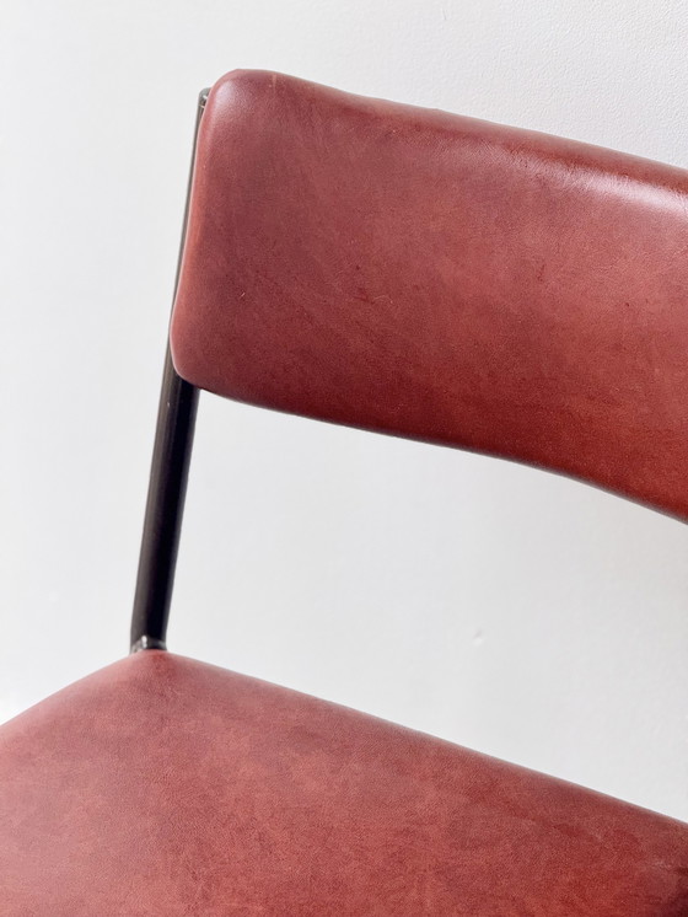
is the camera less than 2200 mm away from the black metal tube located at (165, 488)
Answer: Yes
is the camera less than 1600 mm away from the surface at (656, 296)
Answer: Yes
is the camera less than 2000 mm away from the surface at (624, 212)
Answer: Yes
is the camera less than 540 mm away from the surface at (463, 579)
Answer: No
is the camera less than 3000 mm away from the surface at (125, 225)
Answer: Yes
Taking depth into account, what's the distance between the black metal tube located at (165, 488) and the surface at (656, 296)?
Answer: Around 33.4 cm
